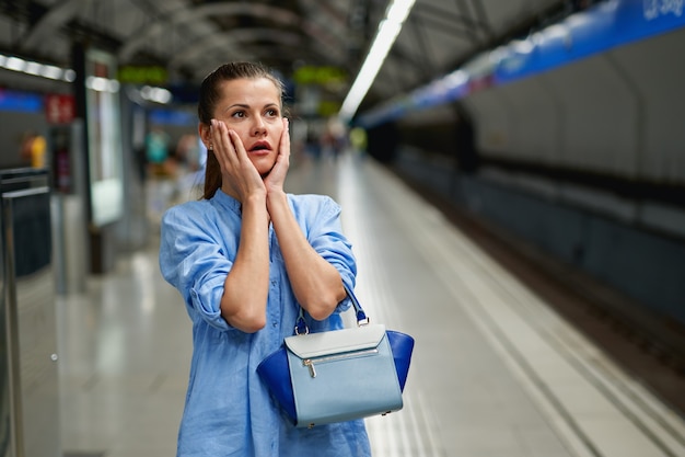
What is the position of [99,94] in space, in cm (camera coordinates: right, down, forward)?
(-285, -156, 911)

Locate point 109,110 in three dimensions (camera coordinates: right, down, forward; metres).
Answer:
(-2.88, -1.47, 9.65)

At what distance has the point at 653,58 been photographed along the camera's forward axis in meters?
8.56

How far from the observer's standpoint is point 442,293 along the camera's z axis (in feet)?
26.4

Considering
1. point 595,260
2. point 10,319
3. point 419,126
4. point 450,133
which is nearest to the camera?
point 10,319

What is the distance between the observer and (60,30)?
15.9 metres

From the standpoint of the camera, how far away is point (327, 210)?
1886 millimetres

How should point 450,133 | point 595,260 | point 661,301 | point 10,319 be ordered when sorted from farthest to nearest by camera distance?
point 450,133, point 595,260, point 661,301, point 10,319

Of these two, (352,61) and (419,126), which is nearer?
(352,61)

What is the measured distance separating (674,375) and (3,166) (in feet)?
17.8

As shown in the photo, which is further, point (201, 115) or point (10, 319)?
point (10, 319)

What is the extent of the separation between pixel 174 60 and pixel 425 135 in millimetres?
11675

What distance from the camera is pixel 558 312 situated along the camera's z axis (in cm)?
848

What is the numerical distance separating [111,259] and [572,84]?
25.1 feet

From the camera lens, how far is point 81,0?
40.3ft

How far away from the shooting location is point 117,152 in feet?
32.6

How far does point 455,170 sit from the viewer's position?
958 inches

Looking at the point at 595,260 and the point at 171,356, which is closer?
the point at 171,356

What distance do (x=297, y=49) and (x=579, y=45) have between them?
2885cm

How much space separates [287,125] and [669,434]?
3.40m

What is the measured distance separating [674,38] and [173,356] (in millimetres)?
5656

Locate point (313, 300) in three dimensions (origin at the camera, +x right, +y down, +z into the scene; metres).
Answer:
(-0.06, 0.15, 1.66)

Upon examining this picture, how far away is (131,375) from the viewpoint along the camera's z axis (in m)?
5.17
